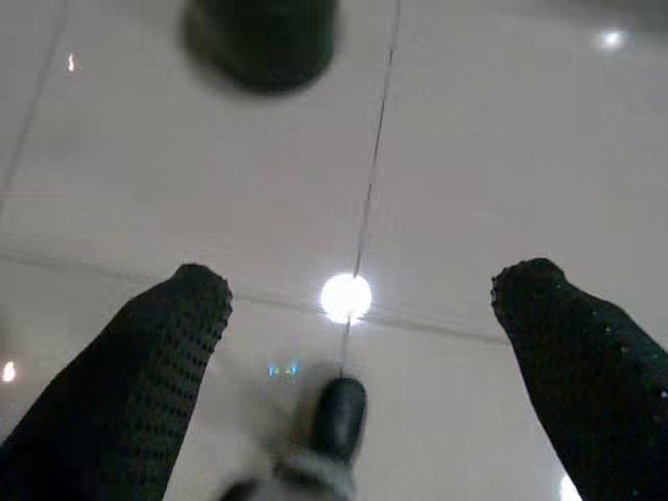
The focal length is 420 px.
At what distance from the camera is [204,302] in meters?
0.089

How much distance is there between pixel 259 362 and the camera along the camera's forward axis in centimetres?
59.8

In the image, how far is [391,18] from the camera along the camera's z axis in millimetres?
701

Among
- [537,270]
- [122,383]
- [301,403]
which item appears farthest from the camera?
[301,403]

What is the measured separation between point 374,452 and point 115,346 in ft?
1.936

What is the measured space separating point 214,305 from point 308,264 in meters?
0.535

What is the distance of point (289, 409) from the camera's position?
586 mm

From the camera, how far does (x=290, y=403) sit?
0.588 metres

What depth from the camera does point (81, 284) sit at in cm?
60.5

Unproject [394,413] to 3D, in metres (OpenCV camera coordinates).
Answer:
(0.085, 0.238, 0.592)

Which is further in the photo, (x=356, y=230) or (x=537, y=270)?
(x=356, y=230)

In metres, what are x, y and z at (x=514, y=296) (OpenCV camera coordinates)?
(0.041, 0.012, 0.095)

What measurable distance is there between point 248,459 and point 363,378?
190mm

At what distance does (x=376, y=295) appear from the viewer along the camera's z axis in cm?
62.4

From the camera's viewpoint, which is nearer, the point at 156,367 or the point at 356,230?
the point at 156,367

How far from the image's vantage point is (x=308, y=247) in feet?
2.073

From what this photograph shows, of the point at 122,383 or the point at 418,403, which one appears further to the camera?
the point at 418,403

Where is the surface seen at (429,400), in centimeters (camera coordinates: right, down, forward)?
(13.6, 21.9, 59.4)

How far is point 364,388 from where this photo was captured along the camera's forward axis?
0.568 metres

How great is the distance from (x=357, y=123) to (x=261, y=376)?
41.2 centimetres

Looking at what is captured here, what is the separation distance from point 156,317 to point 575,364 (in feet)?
0.241

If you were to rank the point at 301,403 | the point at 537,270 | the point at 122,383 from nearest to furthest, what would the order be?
the point at 122,383 → the point at 537,270 → the point at 301,403
